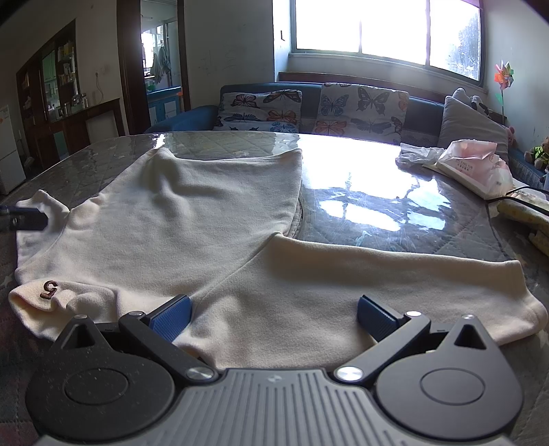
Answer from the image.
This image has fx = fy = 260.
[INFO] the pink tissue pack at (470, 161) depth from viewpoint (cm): 29
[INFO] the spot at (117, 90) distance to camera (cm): 198
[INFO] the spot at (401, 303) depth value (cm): 15
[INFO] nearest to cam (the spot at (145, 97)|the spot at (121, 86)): spot at (121, 86)
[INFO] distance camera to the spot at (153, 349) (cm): 7
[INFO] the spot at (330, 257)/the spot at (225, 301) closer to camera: spot at (225, 301)
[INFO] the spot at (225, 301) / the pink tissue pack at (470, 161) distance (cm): 39
